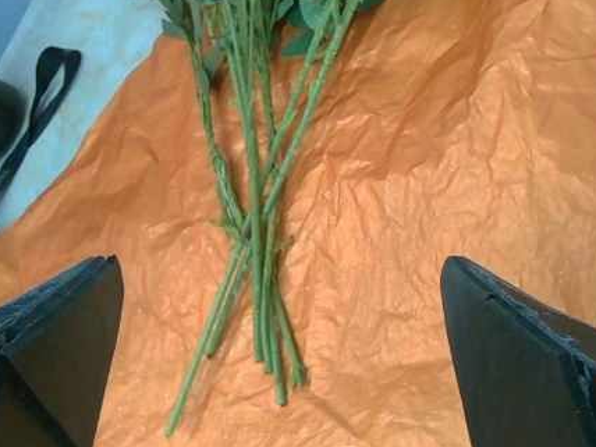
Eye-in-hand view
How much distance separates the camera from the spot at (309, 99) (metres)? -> 0.378m
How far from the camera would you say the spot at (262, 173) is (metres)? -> 0.409m
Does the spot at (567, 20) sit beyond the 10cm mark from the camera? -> yep
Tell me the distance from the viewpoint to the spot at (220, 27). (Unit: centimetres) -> 46.0cm
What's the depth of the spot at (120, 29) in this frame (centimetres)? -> 58.4cm
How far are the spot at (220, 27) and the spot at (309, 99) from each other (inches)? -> 5.1in
